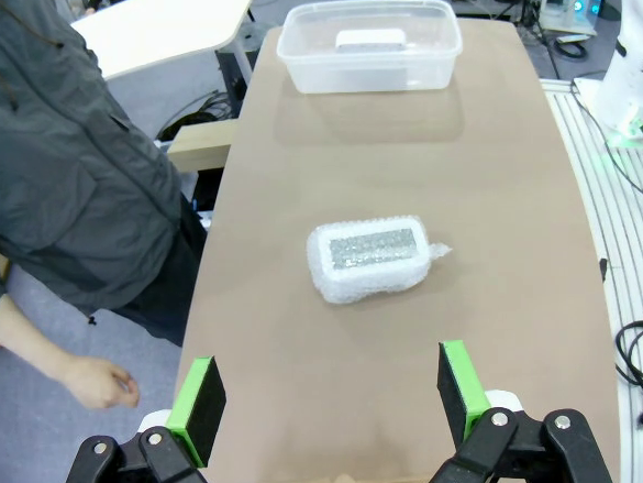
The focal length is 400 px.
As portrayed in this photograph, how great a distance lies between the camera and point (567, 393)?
0.413 m

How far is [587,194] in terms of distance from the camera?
0.687 meters

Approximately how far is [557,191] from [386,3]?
496 mm

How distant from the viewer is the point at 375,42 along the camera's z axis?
674 mm

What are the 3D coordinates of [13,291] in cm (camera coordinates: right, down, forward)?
(-185.0, 28.9, 188.4)

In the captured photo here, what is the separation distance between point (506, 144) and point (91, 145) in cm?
67.3

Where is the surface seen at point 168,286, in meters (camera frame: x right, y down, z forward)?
(-0.308, 0.090, 0.763)

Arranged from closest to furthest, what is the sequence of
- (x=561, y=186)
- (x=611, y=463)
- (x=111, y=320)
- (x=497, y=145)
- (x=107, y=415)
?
(x=611, y=463) → (x=561, y=186) → (x=497, y=145) → (x=107, y=415) → (x=111, y=320)

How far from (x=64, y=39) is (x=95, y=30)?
0.987 metres

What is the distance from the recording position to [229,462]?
0.442 meters

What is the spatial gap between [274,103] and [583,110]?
0.733m

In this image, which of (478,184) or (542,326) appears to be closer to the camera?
(542,326)

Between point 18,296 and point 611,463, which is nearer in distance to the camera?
point 611,463

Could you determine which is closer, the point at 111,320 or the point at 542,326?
the point at 542,326

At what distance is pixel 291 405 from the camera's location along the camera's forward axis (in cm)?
47.0

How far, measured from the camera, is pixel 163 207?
70.9cm

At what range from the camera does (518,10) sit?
6.788ft

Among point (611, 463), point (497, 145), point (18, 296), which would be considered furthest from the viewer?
point (18, 296)

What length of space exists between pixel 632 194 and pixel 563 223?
0.343 metres

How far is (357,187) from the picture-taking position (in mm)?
613

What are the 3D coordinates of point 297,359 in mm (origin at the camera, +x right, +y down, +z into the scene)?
(-31, 151, 498)

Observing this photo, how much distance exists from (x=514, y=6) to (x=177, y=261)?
2.516 metres

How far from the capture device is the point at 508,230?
1.760 feet
